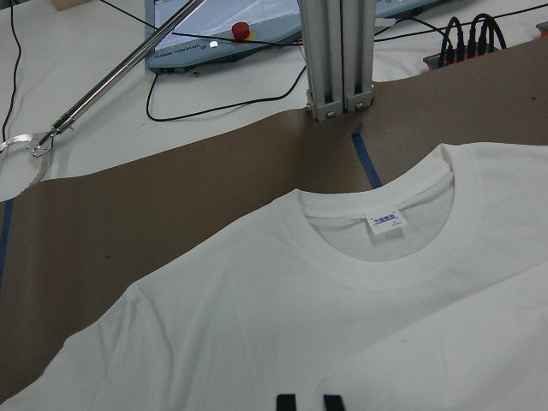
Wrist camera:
> Which is the closer of the two, the spot at pixel (310, 72) or the spot at pixel (163, 365)?
The spot at pixel (163, 365)
> In this picture, how far from the camera is the spot at pixel (486, 291)? Round it. Say it as you would aloud.
Twelve inches
> In this picture, how far from the camera is the spot at pixel (309, 306)? Round it. Say it as you would aloud.
Thirteen inches
> Which of the spot at pixel (181, 88) and the spot at pixel (67, 370) is the camera farther from?
The spot at pixel (181, 88)
> 9 inches: is the spot at pixel (98, 331) farther than that from the camera?
Yes
